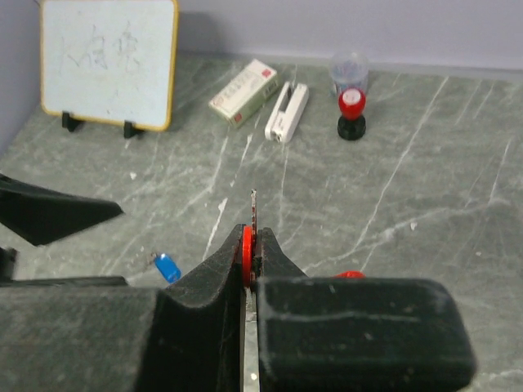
**Question:** What's the biggest dimension of the small box? Use millimeters. Just the number.
**Answer:** 114

**Question:** Judging by the image, how wide do you think the white stapler is? Use millimeters. Just the number.
**Answer:** 42

**Question:** Figure out the length of the white stapler. Use millimeters. Just the number.
**Answer:** 99

**Question:** Measure the width of the small box from the image. Use millimeters. Just the number.
**Answer:** 63

**Question:** How far away does the small box sit from the point where this was shot? Use millimeters. Just the number.
**Answer:** 516

